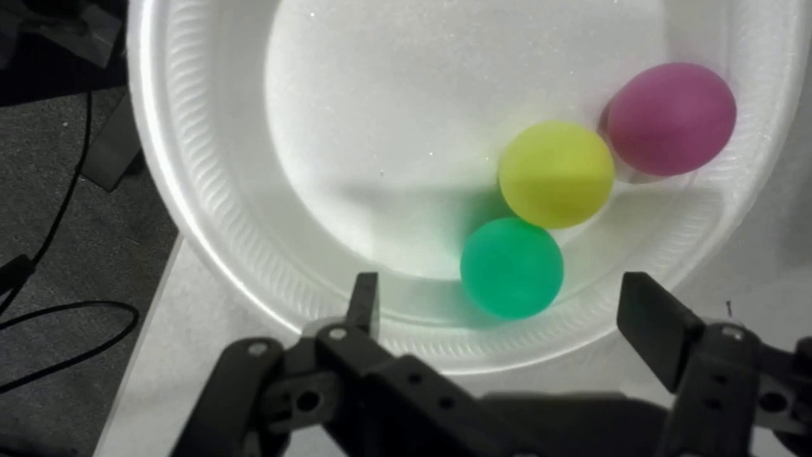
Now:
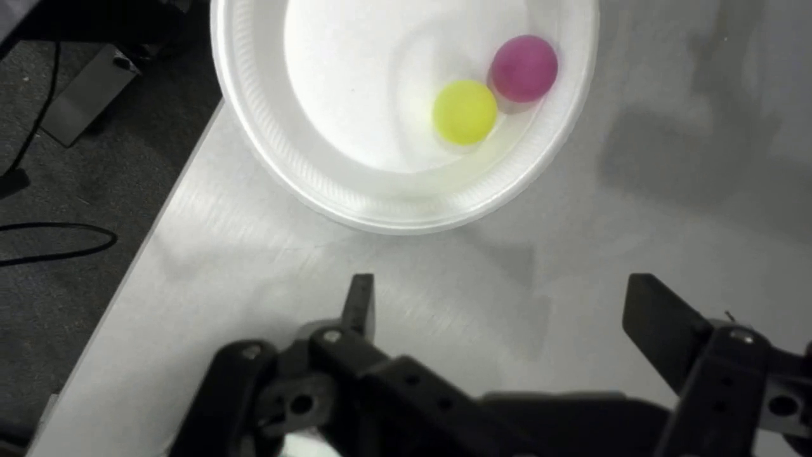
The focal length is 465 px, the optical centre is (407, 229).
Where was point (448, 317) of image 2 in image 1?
out of view
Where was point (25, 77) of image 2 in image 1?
[64, 122]
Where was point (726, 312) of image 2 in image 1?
out of view
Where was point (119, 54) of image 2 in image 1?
hidden
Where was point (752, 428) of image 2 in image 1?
on the gripper
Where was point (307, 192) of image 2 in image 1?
hidden
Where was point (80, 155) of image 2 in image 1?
[125, 195]
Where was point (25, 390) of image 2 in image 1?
[101, 426]
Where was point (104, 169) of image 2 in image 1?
[150, 208]
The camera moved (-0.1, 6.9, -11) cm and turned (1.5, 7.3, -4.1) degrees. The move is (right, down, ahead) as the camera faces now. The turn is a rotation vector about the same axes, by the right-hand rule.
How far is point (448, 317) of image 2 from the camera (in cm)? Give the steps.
In image 1: out of view, so can't triangulate
Estimated depth ≈ 37.1 cm
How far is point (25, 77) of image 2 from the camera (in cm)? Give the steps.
In image 1: (64, 122)
Lens distortion: small
Without the rotation = (64, 122) rotated by (-1.5, -7.3, 4.1) degrees = (-25, 95)
Parallax in x = -25 - 25 = -50 px
Pixels from centre = -25 - 407 = -432 px
Depth = (focal length · move right - pixels from centre · move ahead) / parallax = (465 · (-0.1) - (-432) · (-11)) / (-50) = (-46.5 - 4752) / (-50) = -4798.5 / (-50) = 96.0 cm
